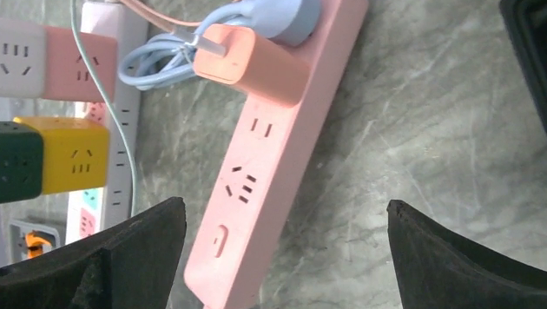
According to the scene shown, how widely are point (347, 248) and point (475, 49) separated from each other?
0.447ft

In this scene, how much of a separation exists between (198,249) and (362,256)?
0.332 ft

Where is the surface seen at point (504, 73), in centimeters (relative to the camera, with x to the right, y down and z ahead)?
(11.1, -3.9, 17.3)

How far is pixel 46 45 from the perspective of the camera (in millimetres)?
305

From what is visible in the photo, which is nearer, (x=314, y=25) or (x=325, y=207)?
(x=314, y=25)

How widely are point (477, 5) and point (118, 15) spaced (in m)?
0.299

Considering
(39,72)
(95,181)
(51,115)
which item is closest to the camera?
(39,72)

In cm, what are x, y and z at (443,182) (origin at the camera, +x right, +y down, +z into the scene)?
(9.1, 1.5, 19.5)

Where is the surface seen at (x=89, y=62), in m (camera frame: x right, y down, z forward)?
(-0.158, -0.080, 0.336)

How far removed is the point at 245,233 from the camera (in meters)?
0.213

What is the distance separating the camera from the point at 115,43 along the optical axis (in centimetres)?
35.1

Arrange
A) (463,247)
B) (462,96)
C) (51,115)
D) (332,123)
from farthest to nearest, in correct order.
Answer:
(51,115), (332,123), (462,96), (463,247)

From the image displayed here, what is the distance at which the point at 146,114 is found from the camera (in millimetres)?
382

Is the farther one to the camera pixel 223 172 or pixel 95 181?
pixel 95 181

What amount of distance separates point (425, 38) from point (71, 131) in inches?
11.91

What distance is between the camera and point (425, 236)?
100mm

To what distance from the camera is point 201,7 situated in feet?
1.048

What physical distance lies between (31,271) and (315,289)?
0.204 m

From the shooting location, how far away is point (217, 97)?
0.311 metres

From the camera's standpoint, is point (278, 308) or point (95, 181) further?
point (95, 181)

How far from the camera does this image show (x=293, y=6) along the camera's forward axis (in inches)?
7.46

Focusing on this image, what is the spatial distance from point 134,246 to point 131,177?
12.44 inches

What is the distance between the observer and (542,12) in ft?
0.464
